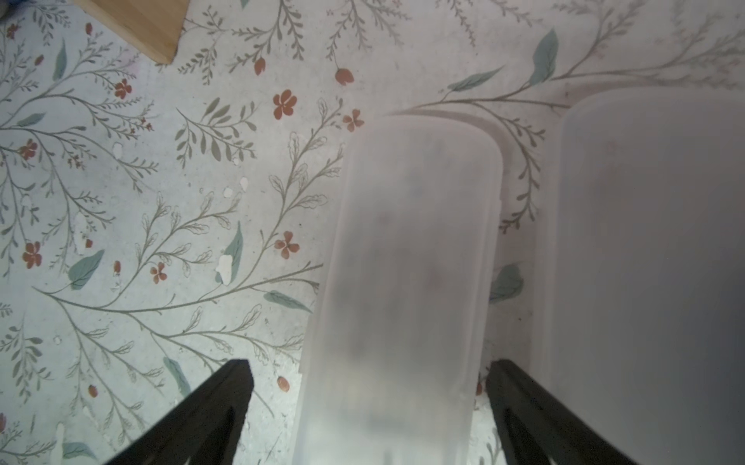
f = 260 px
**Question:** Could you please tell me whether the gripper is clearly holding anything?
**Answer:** No, the gripper doesn't clearly appear to be holding anything, though its fingers are on either side of a pale item.

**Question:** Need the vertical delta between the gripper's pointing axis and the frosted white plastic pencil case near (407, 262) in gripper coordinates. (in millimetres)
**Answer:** A correction of 13 millimeters up.

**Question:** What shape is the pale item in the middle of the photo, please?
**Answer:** It is a long rectangle with rounded corners.

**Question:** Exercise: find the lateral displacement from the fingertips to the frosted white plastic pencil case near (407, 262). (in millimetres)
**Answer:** Probably 19 millimeters right.

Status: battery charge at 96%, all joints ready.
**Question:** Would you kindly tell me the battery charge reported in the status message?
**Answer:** 96%

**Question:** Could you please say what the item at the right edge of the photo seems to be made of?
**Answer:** Frosted, translucent plastic

